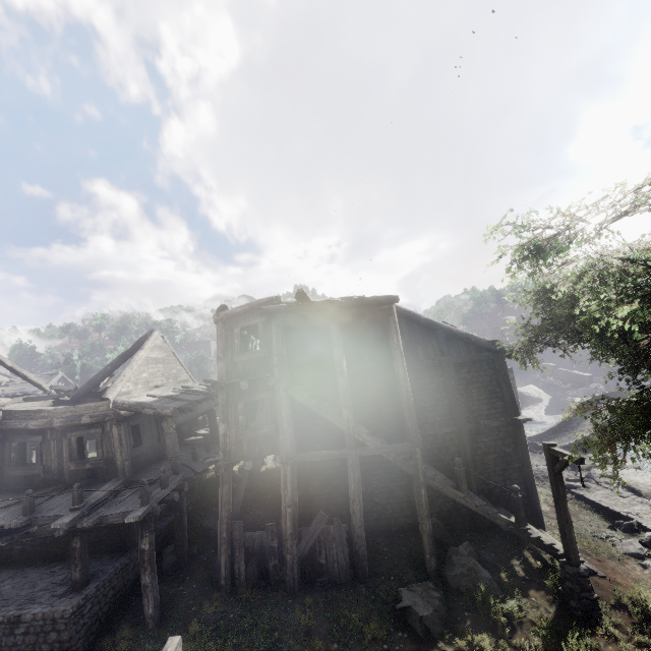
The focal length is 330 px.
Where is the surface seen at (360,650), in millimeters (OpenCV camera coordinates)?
(954, 8838, 8852)

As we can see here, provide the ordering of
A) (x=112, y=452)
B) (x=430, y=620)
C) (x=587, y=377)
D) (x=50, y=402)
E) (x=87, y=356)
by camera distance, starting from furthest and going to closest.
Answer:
(x=87, y=356) > (x=587, y=377) > (x=50, y=402) > (x=112, y=452) > (x=430, y=620)

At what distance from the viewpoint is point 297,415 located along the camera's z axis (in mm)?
14039

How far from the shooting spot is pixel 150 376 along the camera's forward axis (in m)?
16.3

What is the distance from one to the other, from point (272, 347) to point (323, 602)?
8.46 metres

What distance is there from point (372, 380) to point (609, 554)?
425 inches

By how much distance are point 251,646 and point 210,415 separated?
1006cm

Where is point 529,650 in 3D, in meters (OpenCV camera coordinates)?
(5.34, 8.50, 8.52)

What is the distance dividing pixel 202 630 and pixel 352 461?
6.55 m

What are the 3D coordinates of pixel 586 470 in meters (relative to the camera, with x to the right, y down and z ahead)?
(16.88, 9.38, 21.06)

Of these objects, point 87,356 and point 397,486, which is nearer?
point 397,486

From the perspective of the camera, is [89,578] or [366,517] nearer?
[89,578]

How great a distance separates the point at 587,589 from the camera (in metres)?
9.54

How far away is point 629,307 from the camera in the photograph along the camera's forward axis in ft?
22.0

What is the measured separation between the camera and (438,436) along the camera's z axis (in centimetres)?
1398

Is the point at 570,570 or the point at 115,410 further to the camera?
the point at 115,410

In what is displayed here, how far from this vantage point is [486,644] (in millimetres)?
8594

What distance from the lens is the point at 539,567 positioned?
36.9 feet

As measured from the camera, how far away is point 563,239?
20.4 feet

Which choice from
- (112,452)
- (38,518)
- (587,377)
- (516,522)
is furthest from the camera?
(587,377)

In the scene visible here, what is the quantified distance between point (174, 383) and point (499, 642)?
57.4ft

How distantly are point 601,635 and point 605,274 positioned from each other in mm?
10276

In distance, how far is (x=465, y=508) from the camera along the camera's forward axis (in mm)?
13531
